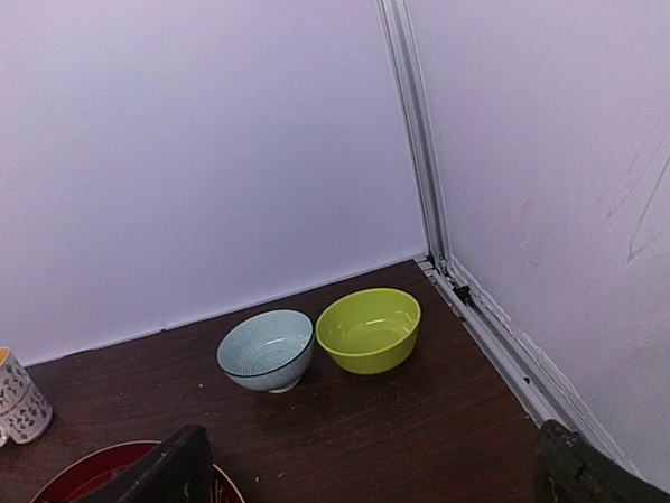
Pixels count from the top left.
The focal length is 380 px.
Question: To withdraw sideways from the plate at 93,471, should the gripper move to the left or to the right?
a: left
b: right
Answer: b

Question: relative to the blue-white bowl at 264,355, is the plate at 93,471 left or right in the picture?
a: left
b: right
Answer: a

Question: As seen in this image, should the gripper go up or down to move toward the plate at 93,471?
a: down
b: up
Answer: a

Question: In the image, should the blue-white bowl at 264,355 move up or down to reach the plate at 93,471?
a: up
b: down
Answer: b

